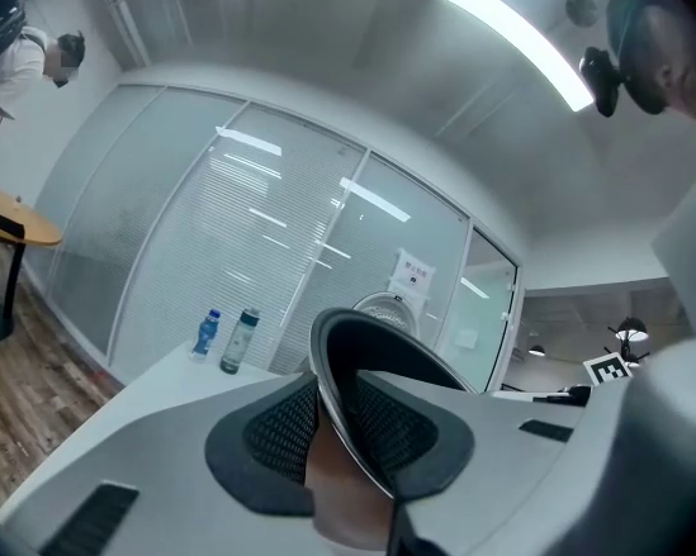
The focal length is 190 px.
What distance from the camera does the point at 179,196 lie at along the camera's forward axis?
0.963 m

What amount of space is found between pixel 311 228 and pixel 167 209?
1004 millimetres

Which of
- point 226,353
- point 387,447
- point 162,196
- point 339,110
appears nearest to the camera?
point 387,447

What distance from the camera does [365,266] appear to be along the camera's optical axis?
4.199 feet

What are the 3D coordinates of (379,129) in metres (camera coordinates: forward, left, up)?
(1.435, -0.295, 1.302)

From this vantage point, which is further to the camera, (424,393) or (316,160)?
(316,160)

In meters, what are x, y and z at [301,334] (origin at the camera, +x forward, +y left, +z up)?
(1.124, 0.284, -0.351)

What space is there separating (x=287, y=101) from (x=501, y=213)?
2387mm

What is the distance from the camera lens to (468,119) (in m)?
1.414

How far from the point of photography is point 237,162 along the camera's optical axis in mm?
1098

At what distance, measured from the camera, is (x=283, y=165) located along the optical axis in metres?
1.187

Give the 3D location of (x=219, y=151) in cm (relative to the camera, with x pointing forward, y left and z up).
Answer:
(106.5, 91.3, 92.5)

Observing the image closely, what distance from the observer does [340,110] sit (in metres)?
1.356

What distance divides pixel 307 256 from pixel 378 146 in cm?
112.0

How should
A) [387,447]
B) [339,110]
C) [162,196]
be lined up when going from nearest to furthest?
[387,447] → [162,196] → [339,110]

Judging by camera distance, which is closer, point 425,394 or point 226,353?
point 425,394

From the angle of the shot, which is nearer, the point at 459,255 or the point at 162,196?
the point at 162,196

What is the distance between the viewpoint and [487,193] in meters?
1.722

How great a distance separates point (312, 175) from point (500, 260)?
2.040 metres

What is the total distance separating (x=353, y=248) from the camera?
126.6 centimetres

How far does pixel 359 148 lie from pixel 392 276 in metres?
1.049

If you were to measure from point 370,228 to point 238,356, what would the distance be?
1100 mm

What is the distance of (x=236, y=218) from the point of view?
1.069 meters
